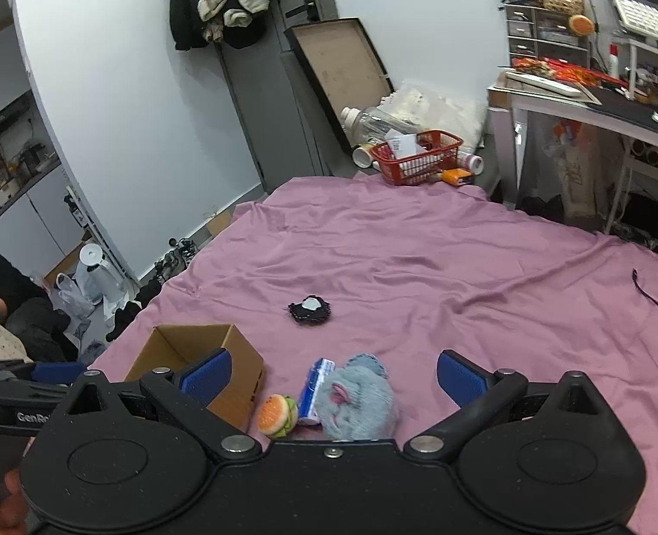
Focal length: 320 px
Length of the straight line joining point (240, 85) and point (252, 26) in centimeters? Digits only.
43.5
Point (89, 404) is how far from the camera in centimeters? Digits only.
6.7
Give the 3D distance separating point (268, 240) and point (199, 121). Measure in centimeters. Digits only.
118.0
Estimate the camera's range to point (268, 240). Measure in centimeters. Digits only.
64.2
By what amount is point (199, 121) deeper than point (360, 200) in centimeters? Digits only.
76.9
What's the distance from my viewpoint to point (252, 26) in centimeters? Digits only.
103.7
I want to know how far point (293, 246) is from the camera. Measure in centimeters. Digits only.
60.5
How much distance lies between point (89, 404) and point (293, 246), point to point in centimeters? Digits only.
54.4
